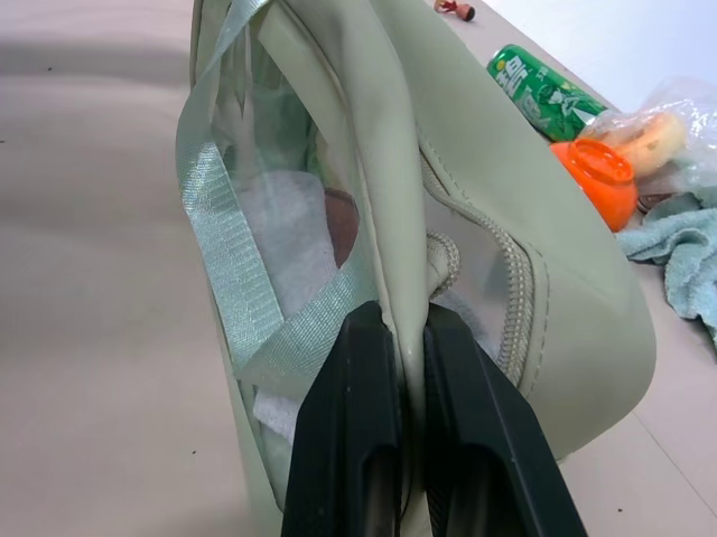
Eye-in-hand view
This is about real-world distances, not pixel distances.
pixel (430,58) distance from pixel (427,52): 0.1 inches
pixel (56,396) z-depth: 7.5 inches
the zipper track near (510,292) depth: 3.6 inches
greater camera distance (pixel (551,129), pixel (514,399)): Pixel (551,129)
point-to-point distance pixel (551,129)–the zipper track near (510,292): 18.4 inches
